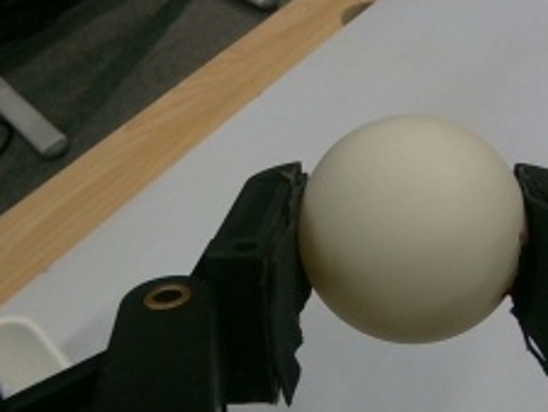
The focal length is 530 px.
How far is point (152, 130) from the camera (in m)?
0.445
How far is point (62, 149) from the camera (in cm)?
132.1
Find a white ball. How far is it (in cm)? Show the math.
Pixel: (410, 230)
Edges: (300, 230), (522, 230)
Size in the image = 522 − 300 = 222 px
Physical size ≈ 3.8 cm
Distance from the camera = focal length × physical size / size in the image = 530 × 3.8 / 222 = 9.1 cm
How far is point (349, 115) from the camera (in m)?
0.398
